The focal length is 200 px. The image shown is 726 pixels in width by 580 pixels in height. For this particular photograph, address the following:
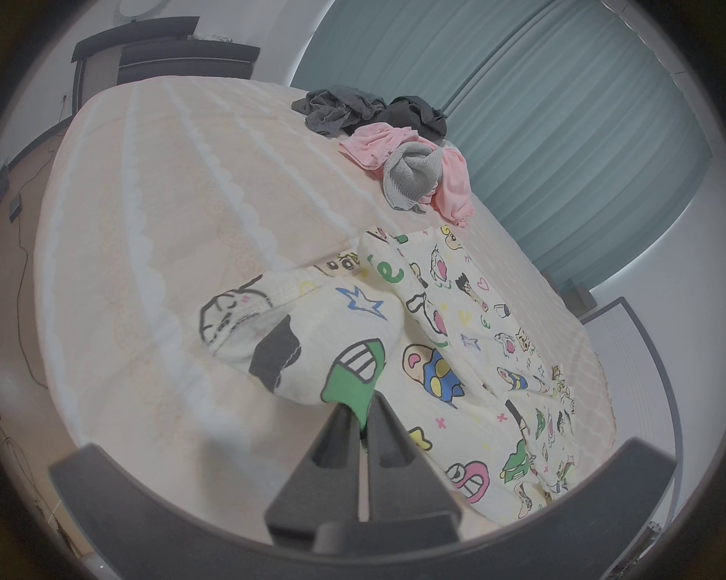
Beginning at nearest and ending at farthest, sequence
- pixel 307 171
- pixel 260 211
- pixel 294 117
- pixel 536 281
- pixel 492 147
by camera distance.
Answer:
pixel 260 211 < pixel 307 171 < pixel 294 117 < pixel 536 281 < pixel 492 147

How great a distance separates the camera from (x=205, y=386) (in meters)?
0.071

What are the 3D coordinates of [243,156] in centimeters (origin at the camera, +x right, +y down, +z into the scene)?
(-12.6, -14.1, 16.2)

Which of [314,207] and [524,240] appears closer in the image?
[314,207]

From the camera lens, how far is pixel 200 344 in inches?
3.08

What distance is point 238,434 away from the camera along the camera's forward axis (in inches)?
2.65

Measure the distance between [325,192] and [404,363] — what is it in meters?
0.185

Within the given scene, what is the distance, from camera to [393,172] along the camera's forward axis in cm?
27.4

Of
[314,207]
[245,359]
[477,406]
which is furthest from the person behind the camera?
[314,207]

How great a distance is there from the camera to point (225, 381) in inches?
3.01

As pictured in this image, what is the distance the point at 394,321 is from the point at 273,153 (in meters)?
0.233

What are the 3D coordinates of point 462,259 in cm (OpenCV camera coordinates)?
(15.1, -4.6, 27.5)

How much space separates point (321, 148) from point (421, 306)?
289 mm

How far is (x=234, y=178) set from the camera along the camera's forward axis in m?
0.142

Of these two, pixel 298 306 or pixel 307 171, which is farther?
pixel 307 171

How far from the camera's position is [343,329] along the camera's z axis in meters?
0.092

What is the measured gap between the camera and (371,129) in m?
0.283

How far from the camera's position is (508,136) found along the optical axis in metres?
0.886

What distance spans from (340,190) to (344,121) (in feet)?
0.826

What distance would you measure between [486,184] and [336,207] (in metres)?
1.465

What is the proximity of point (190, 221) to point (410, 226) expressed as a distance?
0.241 m

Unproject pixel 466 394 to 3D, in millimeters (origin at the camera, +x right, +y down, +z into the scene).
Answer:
(70, 71, 114)

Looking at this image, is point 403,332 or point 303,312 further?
point 403,332
